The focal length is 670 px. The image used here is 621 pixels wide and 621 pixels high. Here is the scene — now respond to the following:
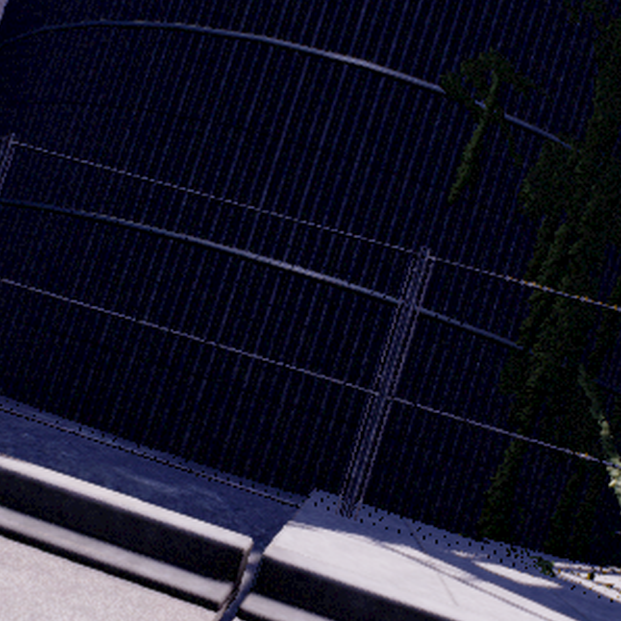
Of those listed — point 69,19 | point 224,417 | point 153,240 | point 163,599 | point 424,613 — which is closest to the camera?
point 163,599

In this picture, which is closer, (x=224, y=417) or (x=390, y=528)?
(x=390, y=528)

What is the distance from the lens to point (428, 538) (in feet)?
23.7

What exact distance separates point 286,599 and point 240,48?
8.40m

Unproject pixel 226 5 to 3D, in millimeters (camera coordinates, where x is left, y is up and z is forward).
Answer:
(1268, 4451, 10304)

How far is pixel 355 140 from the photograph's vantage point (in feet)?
31.8

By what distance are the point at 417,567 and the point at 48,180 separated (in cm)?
839

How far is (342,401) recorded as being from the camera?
9154 millimetres

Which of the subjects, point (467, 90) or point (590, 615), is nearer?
point (590, 615)

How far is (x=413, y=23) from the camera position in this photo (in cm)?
1003

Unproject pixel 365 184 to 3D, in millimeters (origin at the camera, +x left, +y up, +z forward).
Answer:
(-762, 1721, 9624)

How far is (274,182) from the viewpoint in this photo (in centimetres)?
962

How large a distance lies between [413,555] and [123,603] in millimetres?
3248

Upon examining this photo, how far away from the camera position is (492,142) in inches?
394

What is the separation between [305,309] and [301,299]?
16 centimetres

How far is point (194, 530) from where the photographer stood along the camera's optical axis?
3.84m

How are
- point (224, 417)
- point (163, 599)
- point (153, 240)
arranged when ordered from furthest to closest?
point (153, 240) → point (224, 417) → point (163, 599)

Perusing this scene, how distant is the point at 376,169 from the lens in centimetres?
967

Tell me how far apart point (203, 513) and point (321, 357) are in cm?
391

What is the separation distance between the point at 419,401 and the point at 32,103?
26.4ft

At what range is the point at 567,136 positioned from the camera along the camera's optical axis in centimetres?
1036

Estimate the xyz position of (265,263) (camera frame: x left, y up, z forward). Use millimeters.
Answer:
(637, 606, 9374)
